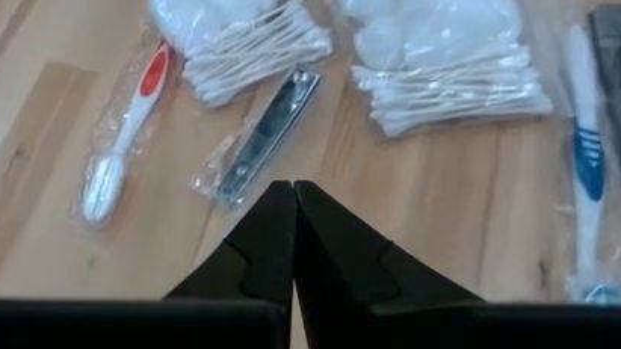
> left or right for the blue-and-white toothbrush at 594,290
right
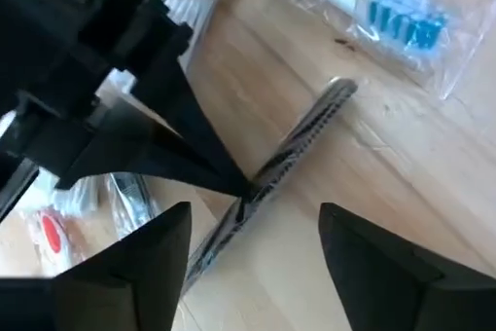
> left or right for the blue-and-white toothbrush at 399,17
right
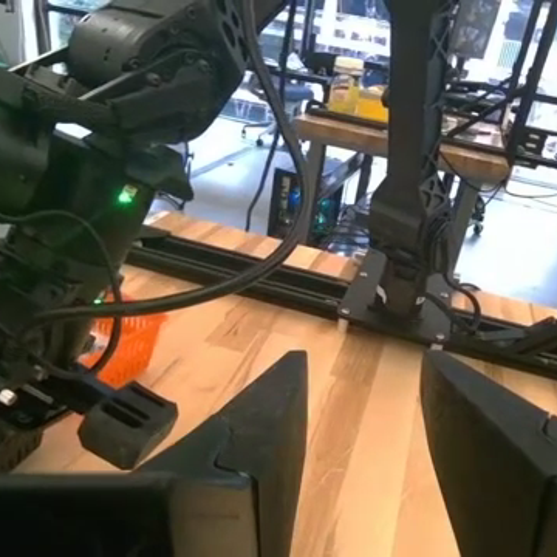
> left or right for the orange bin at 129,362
left
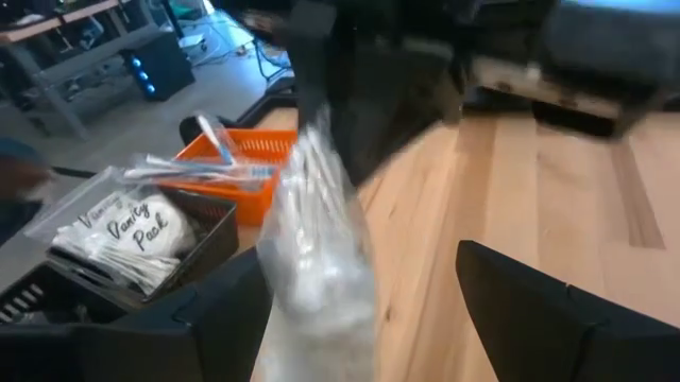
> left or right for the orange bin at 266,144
left
